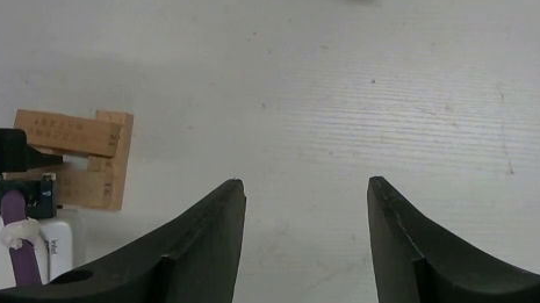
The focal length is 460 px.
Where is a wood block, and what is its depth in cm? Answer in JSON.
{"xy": [59, 131], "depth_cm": 33.3}
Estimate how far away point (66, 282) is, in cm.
6.9
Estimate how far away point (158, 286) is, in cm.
7.3
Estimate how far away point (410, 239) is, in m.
0.091
